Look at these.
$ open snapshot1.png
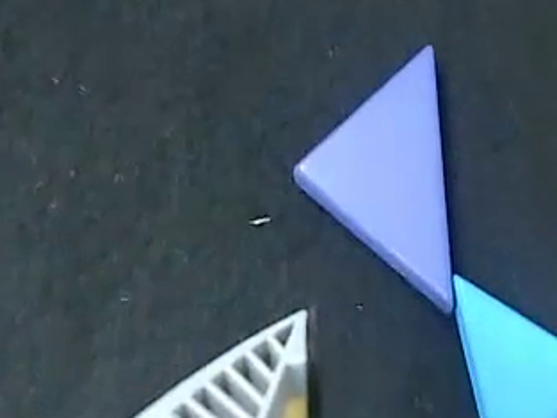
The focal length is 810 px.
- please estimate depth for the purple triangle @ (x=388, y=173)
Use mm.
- 188 mm or so.
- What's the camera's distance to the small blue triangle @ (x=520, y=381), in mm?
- 167 mm, roughly.
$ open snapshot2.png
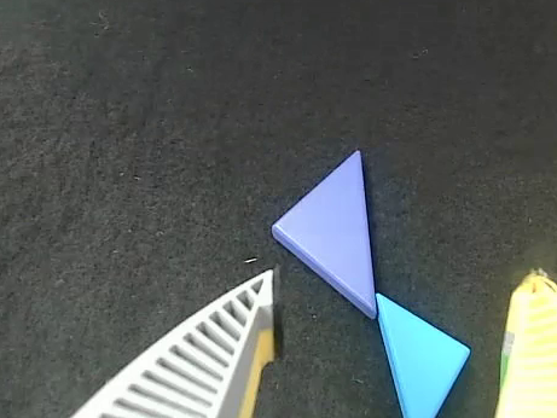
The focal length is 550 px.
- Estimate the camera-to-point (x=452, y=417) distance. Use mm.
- Roughly 170 mm from the viewpoint.
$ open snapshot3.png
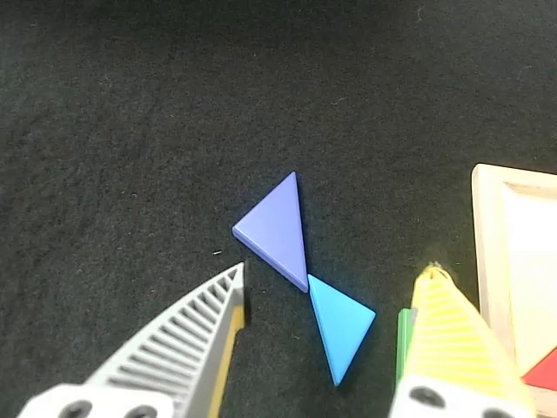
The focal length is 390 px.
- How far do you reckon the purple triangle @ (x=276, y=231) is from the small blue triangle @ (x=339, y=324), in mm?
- Looks like 53 mm.
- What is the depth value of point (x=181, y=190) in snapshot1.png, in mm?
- The camera is 201 mm from point (x=181, y=190) in snapshot1.png.
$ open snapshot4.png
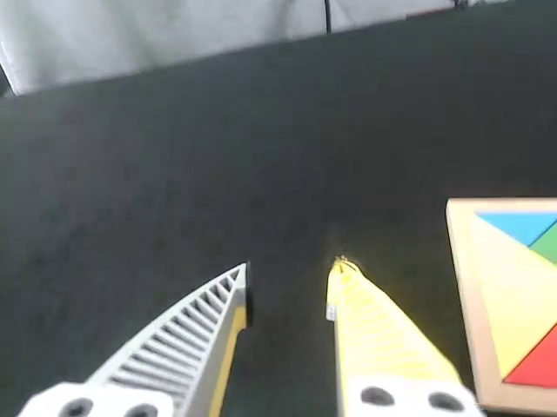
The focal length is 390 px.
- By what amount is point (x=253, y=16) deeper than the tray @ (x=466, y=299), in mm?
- Point (x=253, y=16) is 418 mm farther back.
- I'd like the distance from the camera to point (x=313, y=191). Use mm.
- 289 mm, roughly.
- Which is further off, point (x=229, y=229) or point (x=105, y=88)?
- Point (x=105, y=88) is further.
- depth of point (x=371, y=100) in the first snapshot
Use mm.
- It's 198 mm away.
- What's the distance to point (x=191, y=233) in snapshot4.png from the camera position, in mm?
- Roughly 286 mm from the viewpoint.
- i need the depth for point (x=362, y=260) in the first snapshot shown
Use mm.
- That's 187 mm.
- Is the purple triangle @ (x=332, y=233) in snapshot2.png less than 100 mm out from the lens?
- no
